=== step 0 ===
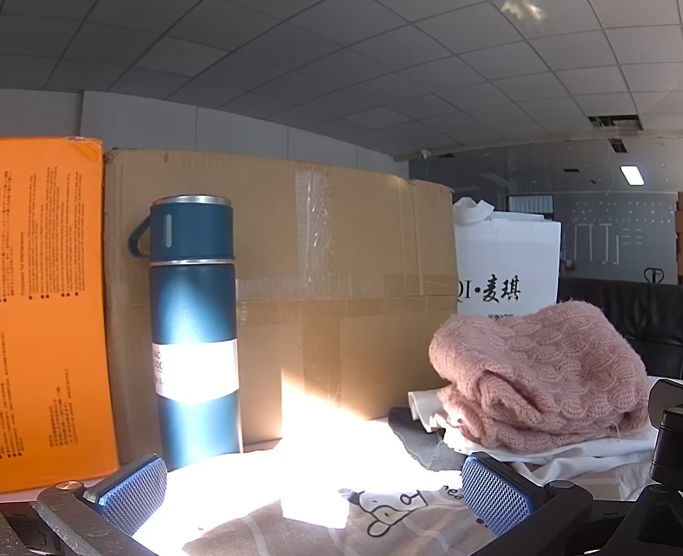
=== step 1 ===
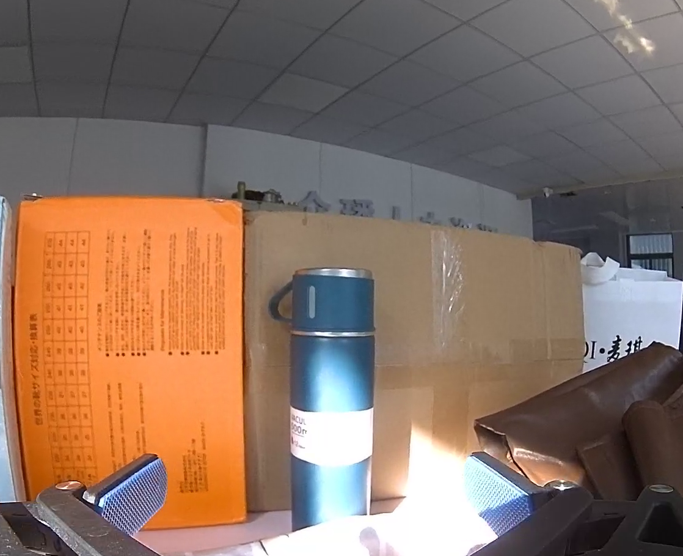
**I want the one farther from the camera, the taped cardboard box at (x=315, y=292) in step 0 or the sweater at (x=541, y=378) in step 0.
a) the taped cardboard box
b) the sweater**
a) the taped cardboard box

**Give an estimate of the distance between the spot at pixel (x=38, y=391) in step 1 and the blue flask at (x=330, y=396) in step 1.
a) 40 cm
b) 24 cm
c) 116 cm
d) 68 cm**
b) 24 cm

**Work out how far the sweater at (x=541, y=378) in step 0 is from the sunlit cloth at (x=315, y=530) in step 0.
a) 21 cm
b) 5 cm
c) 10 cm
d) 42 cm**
a) 21 cm

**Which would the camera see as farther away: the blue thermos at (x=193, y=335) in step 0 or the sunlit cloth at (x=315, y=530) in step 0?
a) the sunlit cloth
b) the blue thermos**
b) the blue thermos

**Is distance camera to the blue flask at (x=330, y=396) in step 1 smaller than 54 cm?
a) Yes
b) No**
a) Yes

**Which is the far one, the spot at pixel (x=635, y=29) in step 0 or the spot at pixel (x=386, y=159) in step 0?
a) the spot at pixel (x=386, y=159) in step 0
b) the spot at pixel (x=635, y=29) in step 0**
a) the spot at pixel (x=386, y=159) in step 0

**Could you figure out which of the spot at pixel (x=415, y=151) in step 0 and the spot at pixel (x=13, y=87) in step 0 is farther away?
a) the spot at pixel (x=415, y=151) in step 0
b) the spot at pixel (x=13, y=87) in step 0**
a) the spot at pixel (x=415, y=151) in step 0

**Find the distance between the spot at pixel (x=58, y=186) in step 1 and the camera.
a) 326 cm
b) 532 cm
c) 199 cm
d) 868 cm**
a) 326 cm

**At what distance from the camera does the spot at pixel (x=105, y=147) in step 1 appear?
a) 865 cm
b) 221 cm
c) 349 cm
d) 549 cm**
c) 349 cm

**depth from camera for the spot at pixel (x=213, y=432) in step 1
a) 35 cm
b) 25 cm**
a) 35 cm

